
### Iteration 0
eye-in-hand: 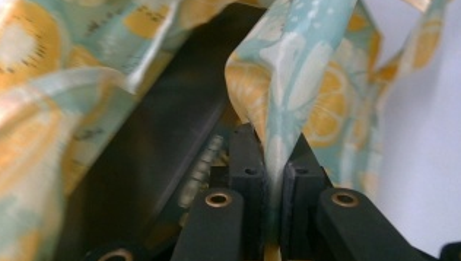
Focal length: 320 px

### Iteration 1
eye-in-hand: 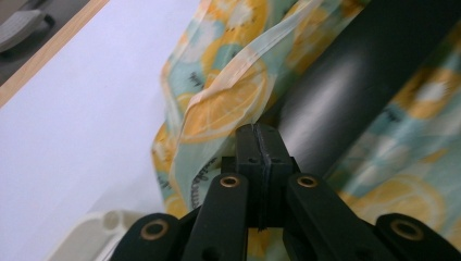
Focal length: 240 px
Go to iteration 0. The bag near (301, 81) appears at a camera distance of 9 centimetres.

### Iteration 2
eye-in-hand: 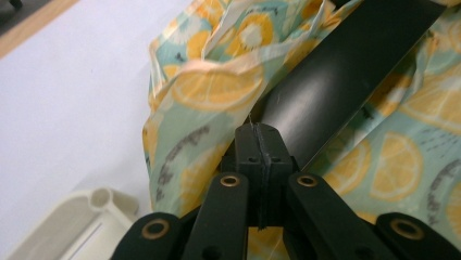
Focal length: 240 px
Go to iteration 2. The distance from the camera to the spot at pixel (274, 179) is 8 centimetres.

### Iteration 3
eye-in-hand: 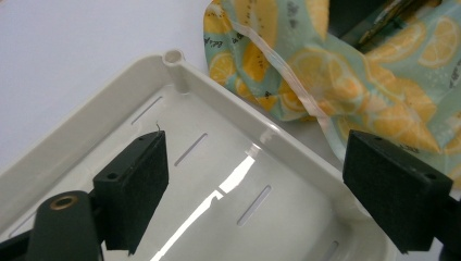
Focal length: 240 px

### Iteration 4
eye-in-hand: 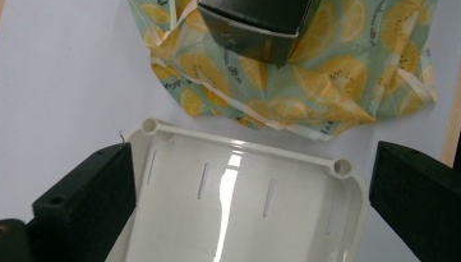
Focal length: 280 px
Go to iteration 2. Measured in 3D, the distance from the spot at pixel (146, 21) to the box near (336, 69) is 23 centimetres.
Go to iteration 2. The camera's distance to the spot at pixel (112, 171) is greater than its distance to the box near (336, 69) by 5 centimetres.
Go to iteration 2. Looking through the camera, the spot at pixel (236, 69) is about 12 centimetres away.
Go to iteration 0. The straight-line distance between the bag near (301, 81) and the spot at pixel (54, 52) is 14 centimetres.
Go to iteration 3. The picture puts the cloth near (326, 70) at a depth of 11 centimetres.
